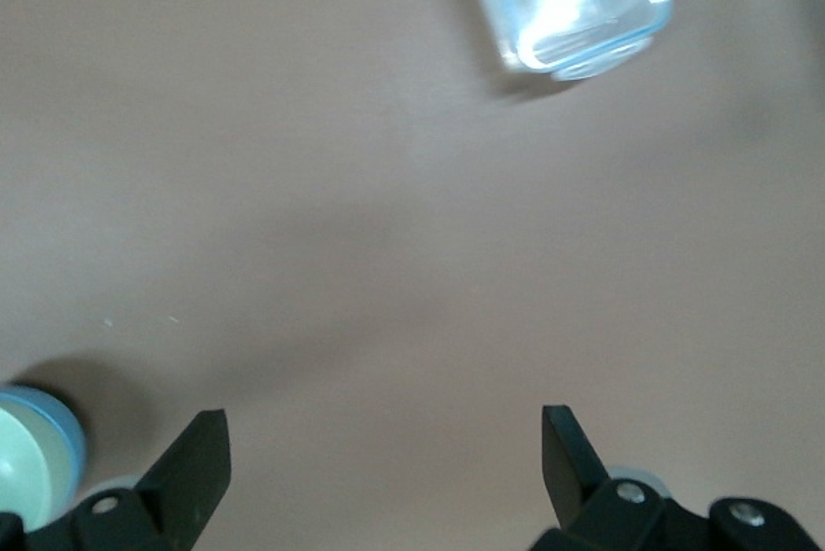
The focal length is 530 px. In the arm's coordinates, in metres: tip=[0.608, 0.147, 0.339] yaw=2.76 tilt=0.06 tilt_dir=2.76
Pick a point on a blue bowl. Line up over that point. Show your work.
Blue bowl: at (70, 443)
Going straight down, the gripper lands at: (387, 244)
Gap right in the picture ~ -0.278 m
Gap up in the picture ~ -0.160 m
Picture right, in the arm's axes = (cos(yaw), sin(yaw)) = (cos(2.76), sin(2.76)) = (-0.928, 0.372)
Picture up, in the arm's axes = (-sin(yaw), cos(yaw)) = (-0.372, -0.928)
Move = gap right * picture right + gap up * picture up = -0.278 * (-0.928, 0.372) + (-0.160) * (-0.372, -0.928) = (0.318, 0.045) m
Goal = tip + move = (0.608, 0.147) + (0.318, 0.045) = (0.926, 0.192) m
Length of the move = sqrt(0.318**2 + 0.045**2) = 0.321 m
Already lined up (within 0.02 m)? 0.321 >= 0.02, so no
